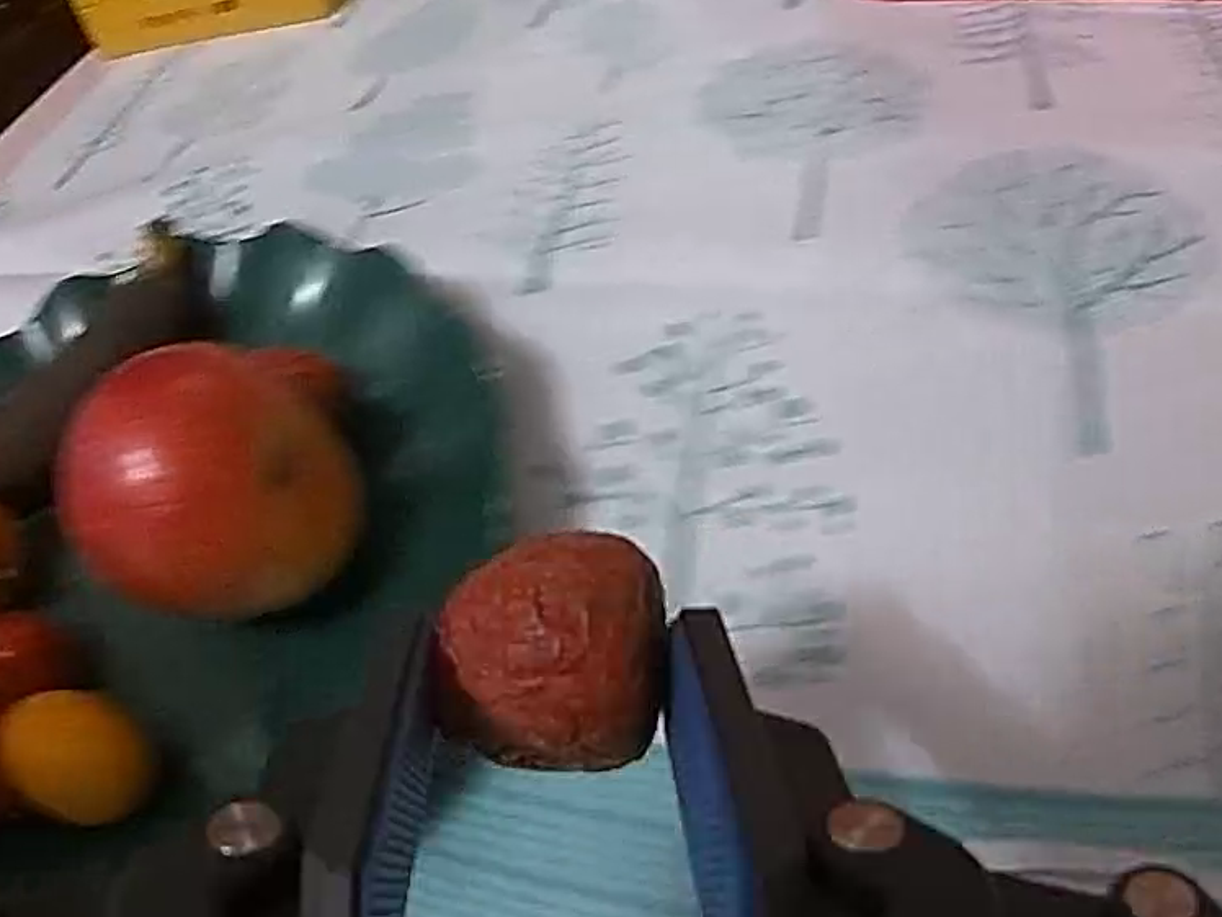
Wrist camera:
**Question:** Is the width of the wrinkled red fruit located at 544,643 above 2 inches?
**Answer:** Nope.

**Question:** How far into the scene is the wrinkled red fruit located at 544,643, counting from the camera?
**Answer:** It's 109 millimetres away.

